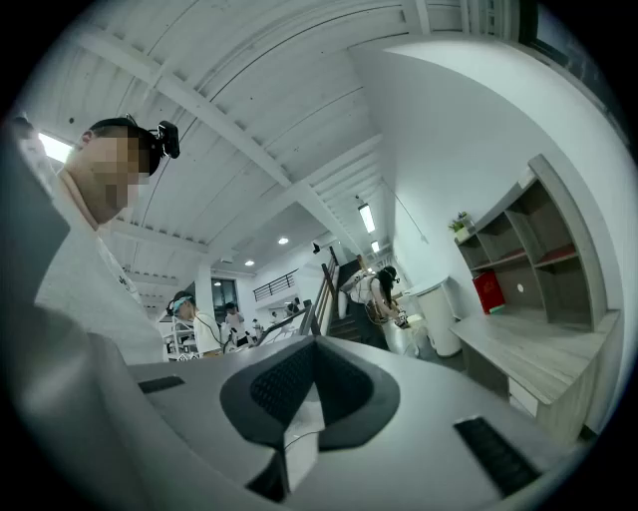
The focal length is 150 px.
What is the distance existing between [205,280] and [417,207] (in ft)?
12.261

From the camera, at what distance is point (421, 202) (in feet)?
4.992

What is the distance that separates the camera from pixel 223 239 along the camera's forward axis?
7.444 feet

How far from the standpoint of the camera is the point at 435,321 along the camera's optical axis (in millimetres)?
1237

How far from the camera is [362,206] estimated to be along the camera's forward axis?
8.109ft

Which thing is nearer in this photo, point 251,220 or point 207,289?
point 251,220

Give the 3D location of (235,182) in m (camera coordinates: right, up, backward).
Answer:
(-1.068, 0.879, -1.669)

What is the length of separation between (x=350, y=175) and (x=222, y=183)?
1814 mm

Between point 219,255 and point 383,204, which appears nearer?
point 219,255

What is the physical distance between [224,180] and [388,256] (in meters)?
4.953

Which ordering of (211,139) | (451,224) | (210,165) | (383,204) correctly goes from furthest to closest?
(383,204) → (210,165) → (211,139) → (451,224)

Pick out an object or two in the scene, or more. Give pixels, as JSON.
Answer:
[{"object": "shelf", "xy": [538, 240]}]

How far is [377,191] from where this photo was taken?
2715 millimetres

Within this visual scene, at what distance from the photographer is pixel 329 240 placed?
4.770m

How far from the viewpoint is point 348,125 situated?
4.721 ft

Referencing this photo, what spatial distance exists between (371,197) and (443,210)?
1.827 metres

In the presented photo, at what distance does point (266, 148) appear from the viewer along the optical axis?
4.681 ft

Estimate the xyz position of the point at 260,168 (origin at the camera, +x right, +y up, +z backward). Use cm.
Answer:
(-72.2, 101.3, -162.9)
